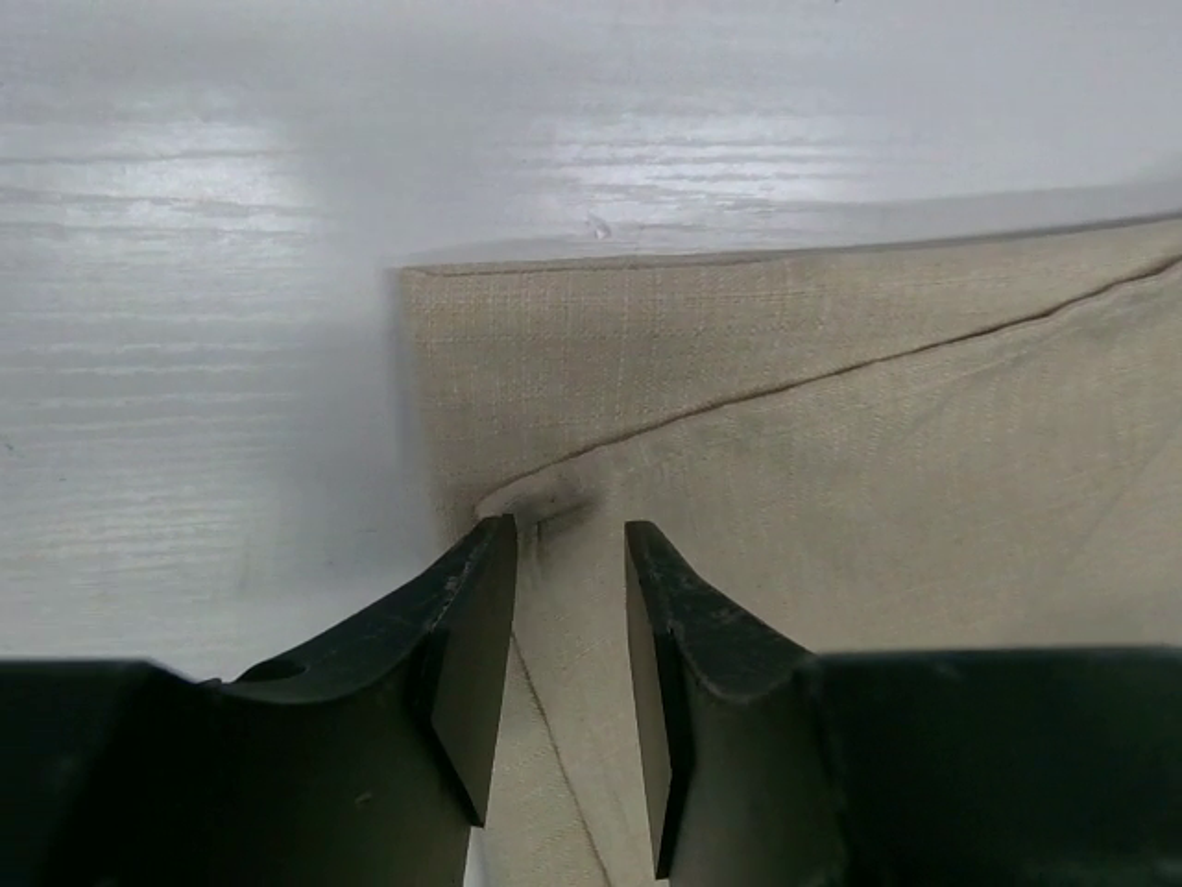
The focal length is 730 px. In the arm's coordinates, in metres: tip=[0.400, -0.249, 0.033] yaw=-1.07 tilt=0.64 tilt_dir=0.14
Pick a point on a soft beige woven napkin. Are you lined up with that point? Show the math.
Soft beige woven napkin: pixel (916, 444)
Spot straight below the gripper: (550, 503)
Offset right in the image ≈ 0.096 m
Offset up in the image ≈ 0.007 m
Image right, in the arm's axes = (cos(yaw), sin(yaw)) = (cos(-1.07), sin(-1.07)) = (0.480, -0.877)
Image up, in the arm's axes = (-sin(yaw), cos(yaw)) = (0.877, 0.480)
Move = offset right · image right + offset up · image up = 0.096 · (0.480, -0.877) + 0.007 · (0.877, 0.480) = (0.052, -0.081) m
Goal = tip + move = (0.400, -0.249) + (0.052, -0.081) = (0.452, -0.330) m
Distance to move = √(0.052² + (-0.081)²) = 0.096 m
Lined up (within 0.02 m)? 0.096 ≥ 0.02, so no
